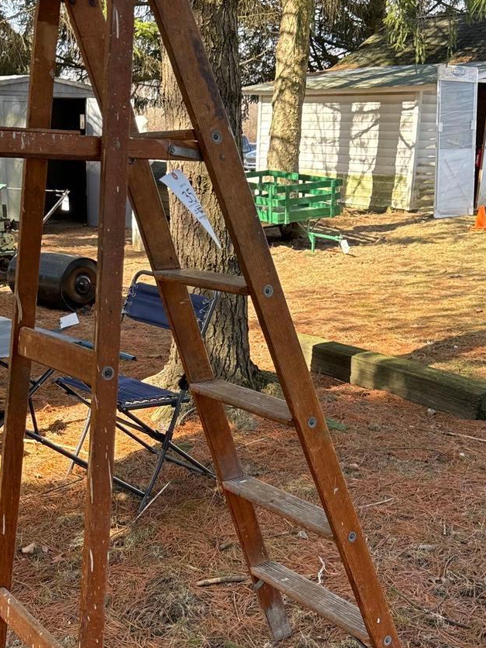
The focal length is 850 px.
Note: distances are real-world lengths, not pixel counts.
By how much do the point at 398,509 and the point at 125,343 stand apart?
3.60m

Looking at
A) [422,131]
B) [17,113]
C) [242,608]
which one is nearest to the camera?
[242,608]

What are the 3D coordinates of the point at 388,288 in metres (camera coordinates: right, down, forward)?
(1.61, -0.37, 9.78)

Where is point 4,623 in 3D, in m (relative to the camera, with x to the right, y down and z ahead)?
(-0.68, 0.85, 2.30)

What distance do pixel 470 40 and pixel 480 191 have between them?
3.92m

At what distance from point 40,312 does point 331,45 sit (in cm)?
1720

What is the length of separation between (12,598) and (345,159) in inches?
626

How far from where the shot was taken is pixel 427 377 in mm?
5529

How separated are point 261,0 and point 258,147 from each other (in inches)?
112

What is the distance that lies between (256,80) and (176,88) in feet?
62.8

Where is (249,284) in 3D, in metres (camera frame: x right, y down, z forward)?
(0.01, -0.10, 2.19)

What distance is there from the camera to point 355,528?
2.38 m

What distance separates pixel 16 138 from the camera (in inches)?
71.6

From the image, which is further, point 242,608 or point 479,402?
point 479,402

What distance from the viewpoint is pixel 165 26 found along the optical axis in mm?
2088

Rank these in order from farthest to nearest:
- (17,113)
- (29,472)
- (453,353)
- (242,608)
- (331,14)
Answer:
(331,14), (17,113), (453,353), (29,472), (242,608)

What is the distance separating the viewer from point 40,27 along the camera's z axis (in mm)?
2173

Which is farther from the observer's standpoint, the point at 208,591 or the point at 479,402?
the point at 479,402

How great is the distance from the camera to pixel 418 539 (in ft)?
12.2

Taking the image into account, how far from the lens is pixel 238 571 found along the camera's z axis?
11.3 ft

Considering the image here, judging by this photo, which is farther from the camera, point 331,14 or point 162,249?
point 331,14

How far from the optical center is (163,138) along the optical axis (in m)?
2.15

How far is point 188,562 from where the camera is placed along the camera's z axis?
11.5 feet
